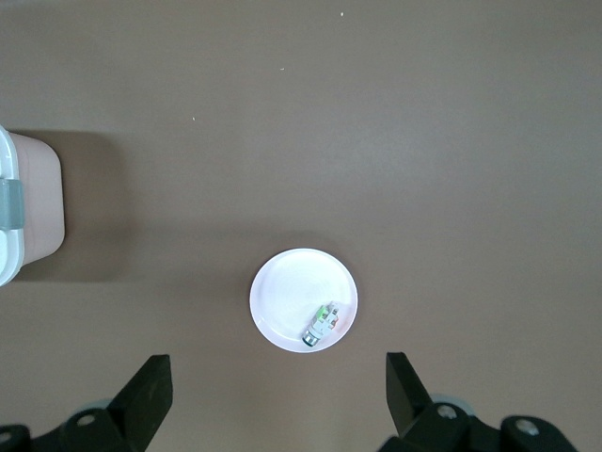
Does a 10 centimeters opening suffice to grasp the white plate across its width? Return a boolean.
Answer: False
